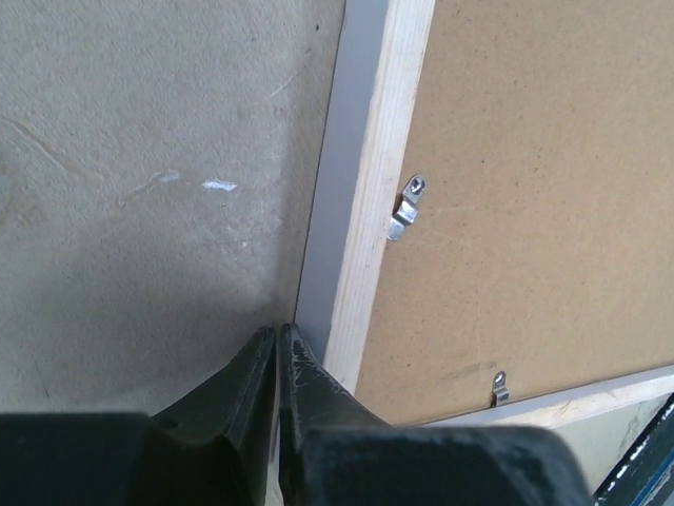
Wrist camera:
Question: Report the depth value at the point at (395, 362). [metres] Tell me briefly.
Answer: In camera coordinates, the point at (395, 362) has a depth of 0.177m.

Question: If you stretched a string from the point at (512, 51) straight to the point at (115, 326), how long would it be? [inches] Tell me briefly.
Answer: The direct distance between the point at (512, 51) and the point at (115, 326) works out to 6.2in.

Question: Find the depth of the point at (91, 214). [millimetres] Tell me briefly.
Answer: The z-distance from the camera to the point at (91, 214) is 108mm.

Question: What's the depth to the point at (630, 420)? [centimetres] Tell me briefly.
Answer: The camera sees the point at (630, 420) at a depth of 35.0cm.

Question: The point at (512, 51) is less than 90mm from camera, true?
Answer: No.

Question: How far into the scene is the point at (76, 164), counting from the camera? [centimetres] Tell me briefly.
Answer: Looking through the camera, the point at (76, 164) is about 10.4cm away.

